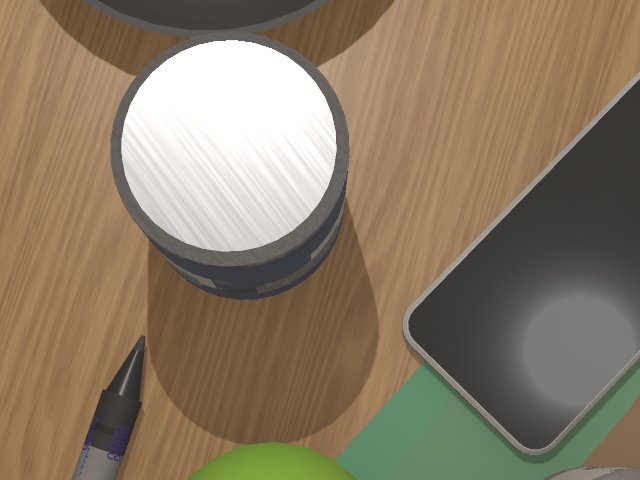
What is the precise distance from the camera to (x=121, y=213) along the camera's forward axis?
0.57m

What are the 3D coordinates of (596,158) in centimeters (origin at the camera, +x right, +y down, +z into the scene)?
(10.3, -3.0, 56.2)

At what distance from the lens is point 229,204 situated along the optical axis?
458 mm

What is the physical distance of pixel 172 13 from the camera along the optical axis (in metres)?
0.56

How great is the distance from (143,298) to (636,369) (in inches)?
7.32

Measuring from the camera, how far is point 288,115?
0.46 metres

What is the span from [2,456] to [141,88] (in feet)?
0.56

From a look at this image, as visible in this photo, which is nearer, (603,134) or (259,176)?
(259,176)

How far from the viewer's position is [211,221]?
457mm

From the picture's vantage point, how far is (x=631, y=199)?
56.0 cm

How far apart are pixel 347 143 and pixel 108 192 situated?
0.14 m

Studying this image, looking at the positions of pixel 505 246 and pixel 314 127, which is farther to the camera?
pixel 505 246

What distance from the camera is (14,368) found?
0.56 m

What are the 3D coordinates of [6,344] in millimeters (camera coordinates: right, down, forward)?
(-117, 39, 562)

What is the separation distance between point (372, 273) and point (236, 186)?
12.0cm

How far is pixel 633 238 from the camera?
558 millimetres
